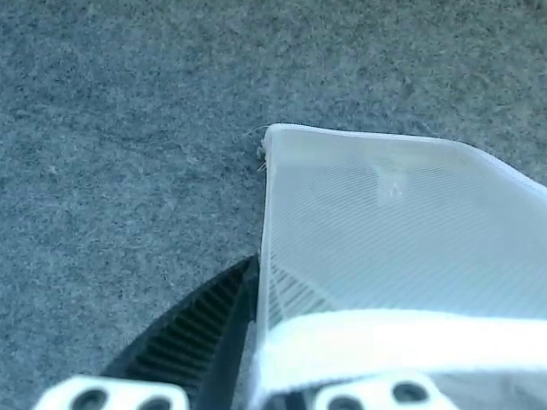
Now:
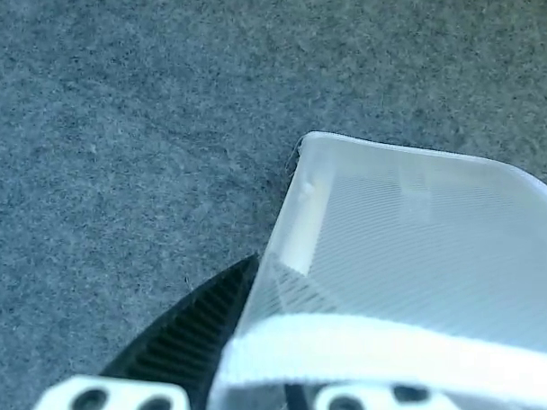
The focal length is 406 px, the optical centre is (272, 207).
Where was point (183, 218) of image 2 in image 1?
[152, 219]
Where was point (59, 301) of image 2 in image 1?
[50, 320]
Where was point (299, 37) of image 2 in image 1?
[230, 21]
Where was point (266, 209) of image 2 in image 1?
[230, 195]
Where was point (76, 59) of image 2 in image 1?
[20, 88]
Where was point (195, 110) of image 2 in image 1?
[143, 112]
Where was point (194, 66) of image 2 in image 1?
[134, 70]
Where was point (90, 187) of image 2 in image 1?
[58, 207]
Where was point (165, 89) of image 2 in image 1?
[111, 98]
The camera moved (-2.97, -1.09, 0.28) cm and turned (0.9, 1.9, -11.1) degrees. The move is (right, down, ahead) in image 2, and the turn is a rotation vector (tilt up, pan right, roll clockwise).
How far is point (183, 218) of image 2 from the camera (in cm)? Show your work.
Match in image 1: (152, 219)
Lens distortion: small
Corrected for the turn = (152, 219) rotated by (-0.9, -1.9, 11.1) degrees = (137, 201)
Disparity in x = 137 - 183 = -46 px
Pixels from centre = 137 - 272 = -135 px
Depth = (focal length * move right - pixels from centre * move ahead) / disparity = (406 * (-2.97) - (-135) * 0.28) / (-46) = (-1205.82 - (-37.8)) / (-46) = -1168.02 / (-46) = 25.4 cm
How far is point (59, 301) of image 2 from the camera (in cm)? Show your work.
Match in image 1: (50, 320)
Lens distortion: small
Corrected for the turn = (50, 320) rotated by (-0.9, -1.9, 11.1) degrees = (13, 282)
Disparity in x = 13 - 59 = -46 px
Pixels from centre = 13 - 272 = -259 px
Depth = (focal length * move right - pixels from centre * move ahead) / disparity = (406 * (-2.97) - (-259) * 0.28) / (-46) = (-1205.82 - (-72.52)) / (-46) = -1133.3 / (-46) = 24.6 cm
